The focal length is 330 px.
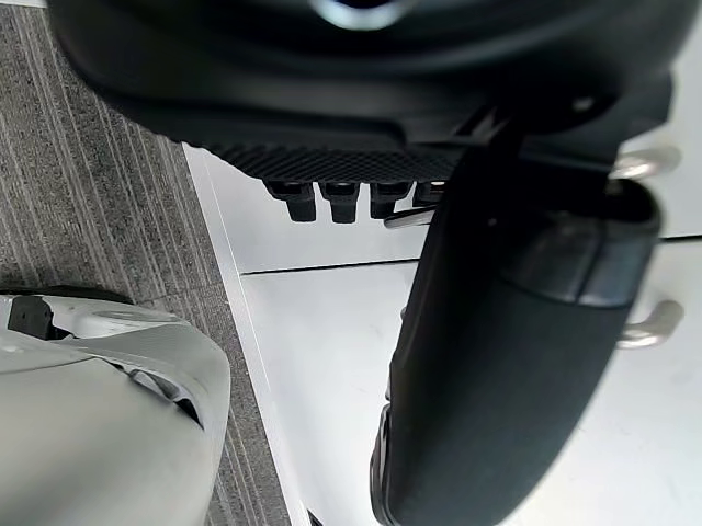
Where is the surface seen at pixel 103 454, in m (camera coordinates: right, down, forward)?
(-0.085, 0.056, 0.104)

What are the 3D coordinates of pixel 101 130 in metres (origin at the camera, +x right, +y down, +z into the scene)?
(-0.404, -0.225, 0.491)

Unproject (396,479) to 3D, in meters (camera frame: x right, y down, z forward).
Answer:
(0.005, 0.038, 0.063)

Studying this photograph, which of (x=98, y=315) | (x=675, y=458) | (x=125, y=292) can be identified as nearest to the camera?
(x=675, y=458)

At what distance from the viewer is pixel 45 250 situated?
0.457 m

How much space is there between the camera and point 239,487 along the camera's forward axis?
632mm

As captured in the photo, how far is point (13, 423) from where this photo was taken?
0.094 metres

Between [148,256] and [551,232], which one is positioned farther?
[148,256]

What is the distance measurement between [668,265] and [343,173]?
0.122m

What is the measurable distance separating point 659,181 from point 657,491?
0.131m

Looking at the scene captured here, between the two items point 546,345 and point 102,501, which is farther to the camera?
point 102,501

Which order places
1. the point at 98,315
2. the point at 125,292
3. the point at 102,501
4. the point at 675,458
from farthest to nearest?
the point at 125,292, the point at 98,315, the point at 675,458, the point at 102,501

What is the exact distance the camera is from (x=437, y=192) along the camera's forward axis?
0.118m

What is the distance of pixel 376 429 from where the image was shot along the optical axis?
0.318 meters

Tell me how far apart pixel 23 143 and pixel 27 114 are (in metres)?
0.041

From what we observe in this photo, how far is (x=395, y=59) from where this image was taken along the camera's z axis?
0.042 metres

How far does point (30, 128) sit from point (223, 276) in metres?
0.328

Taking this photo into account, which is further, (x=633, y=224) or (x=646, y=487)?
(x=646, y=487)

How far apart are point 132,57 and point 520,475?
8.6 centimetres

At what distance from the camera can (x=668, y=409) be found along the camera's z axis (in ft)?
0.423

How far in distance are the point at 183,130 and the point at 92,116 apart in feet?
2.022

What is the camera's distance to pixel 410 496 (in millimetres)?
63

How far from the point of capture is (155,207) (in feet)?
1.759
